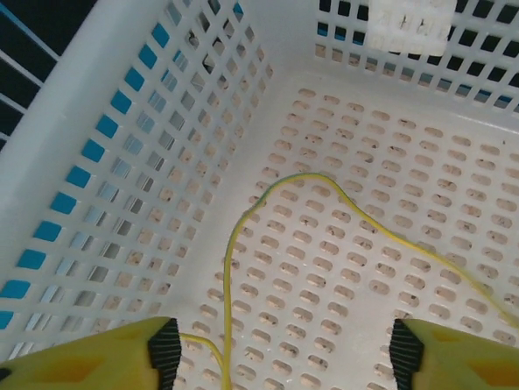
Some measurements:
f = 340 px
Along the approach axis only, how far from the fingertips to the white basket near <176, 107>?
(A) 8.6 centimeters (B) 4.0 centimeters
A

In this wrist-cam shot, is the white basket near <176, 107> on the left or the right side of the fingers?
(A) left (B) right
A

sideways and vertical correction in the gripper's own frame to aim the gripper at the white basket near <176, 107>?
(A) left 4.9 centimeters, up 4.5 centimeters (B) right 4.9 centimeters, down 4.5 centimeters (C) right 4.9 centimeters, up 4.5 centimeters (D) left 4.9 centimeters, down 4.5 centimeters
A

